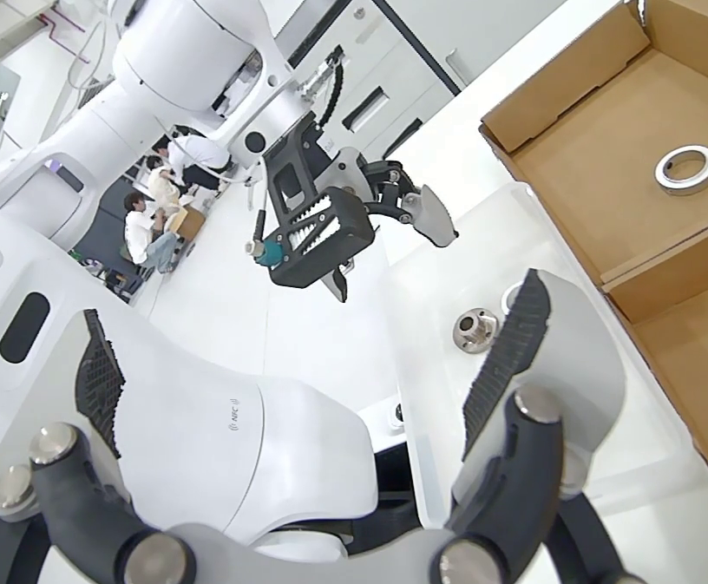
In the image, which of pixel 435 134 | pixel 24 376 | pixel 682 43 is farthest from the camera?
pixel 435 134

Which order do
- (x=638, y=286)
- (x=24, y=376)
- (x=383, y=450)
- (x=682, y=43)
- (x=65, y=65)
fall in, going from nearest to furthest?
(x=24, y=376)
(x=638, y=286)
(x=682, y=43)
(x=383, y=450)
(x=65, y=65)

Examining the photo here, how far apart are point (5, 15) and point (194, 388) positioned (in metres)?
6.555

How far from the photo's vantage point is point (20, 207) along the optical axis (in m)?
0.391

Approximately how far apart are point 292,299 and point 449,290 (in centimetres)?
191.3

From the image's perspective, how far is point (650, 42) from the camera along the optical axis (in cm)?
51.4

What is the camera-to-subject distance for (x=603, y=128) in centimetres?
51.2

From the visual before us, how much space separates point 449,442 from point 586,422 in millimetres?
389

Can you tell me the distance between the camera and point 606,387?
83 mm

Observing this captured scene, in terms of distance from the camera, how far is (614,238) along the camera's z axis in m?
0.444

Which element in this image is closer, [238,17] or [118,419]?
[238,17]

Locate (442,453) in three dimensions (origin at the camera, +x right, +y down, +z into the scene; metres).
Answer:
(0.084, 0.161, 0.420)

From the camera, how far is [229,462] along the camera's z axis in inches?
17.17

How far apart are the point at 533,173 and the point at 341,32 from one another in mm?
566

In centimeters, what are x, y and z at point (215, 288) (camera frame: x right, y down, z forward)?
(-119.8, -1.8, 342.4)

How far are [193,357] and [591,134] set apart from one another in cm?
55.9

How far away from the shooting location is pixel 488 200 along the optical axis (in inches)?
18.18

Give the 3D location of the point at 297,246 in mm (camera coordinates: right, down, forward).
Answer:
(-37, -26, 249)

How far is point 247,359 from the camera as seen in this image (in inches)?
97.49

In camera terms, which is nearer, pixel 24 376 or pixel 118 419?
pixel 24 376

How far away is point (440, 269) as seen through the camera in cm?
53.6

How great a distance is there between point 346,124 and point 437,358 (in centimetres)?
70.1
